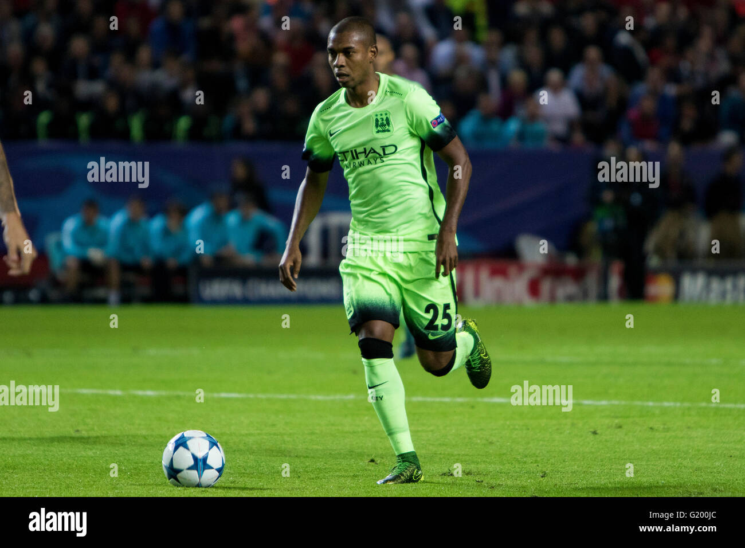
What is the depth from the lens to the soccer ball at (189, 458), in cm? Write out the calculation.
Edge pixels: (162, 459), (225, 459)
Actual size across the view ≈ 29.8 cm
Apparent size = 225 - 162 = 63 px
Focal length ≈ 1300 px
Depth = focal length × actual size / apparent size = 1300 × 29.8 / 63 = 614.9 cm
